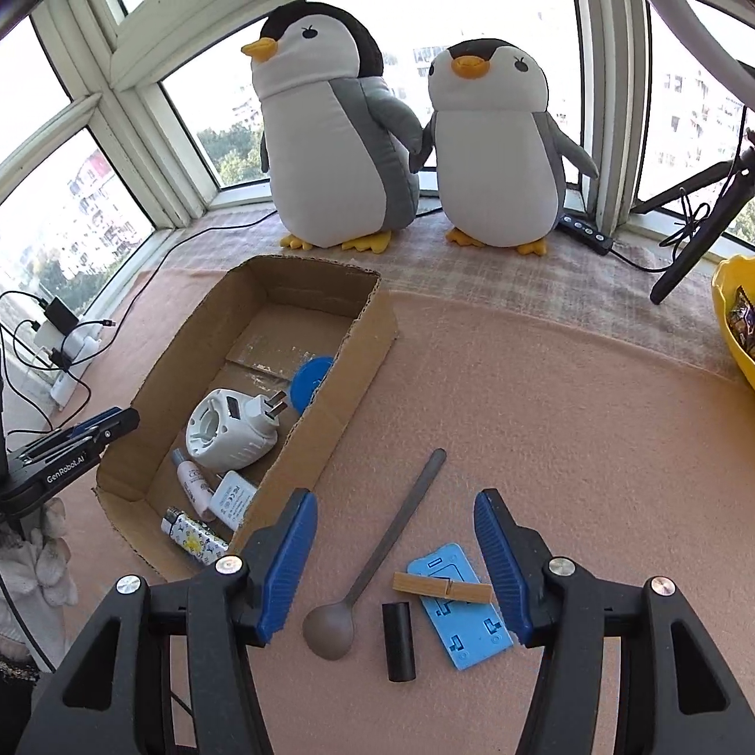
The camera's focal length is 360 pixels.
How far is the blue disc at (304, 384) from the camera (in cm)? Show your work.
Real size ≈ 4.5 cm
Edge pixels: (292, 407), (321, 356)
Size in pixels = √((321 - 292)² + (407 - 356)²) = 59 px
Distance from the camera = focal length · real size / size in pixels = 360 · 4.5 / 59 = 27.5 cm
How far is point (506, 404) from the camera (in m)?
0.247
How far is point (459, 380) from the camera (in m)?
0.264
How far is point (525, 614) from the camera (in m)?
0.064
